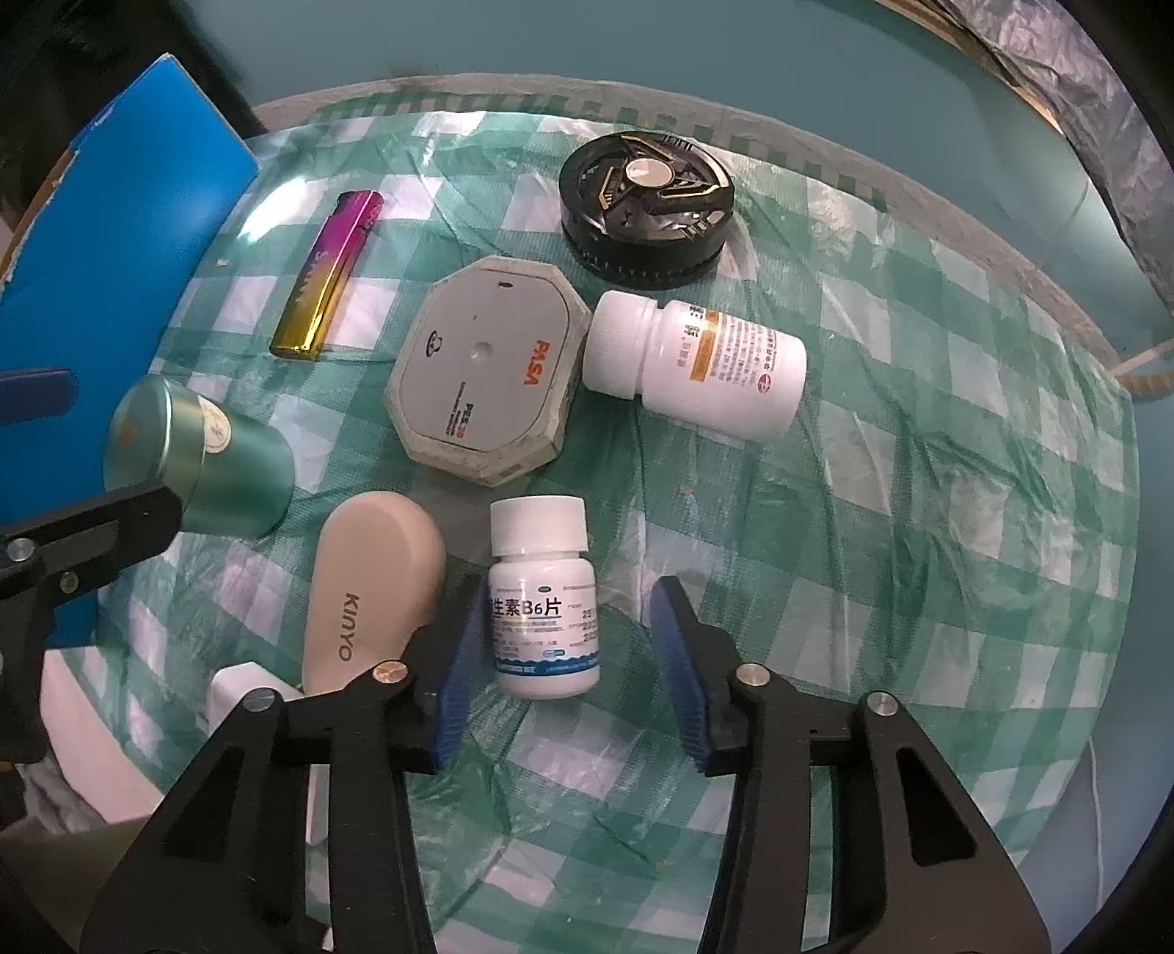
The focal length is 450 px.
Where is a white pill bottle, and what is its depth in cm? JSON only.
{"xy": [540, 577], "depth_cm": 10.4}
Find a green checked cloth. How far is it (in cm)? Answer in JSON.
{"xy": [935, 538], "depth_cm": 11.8}
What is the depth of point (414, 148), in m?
0.163
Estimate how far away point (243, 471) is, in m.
0.113
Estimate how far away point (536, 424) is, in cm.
11.5
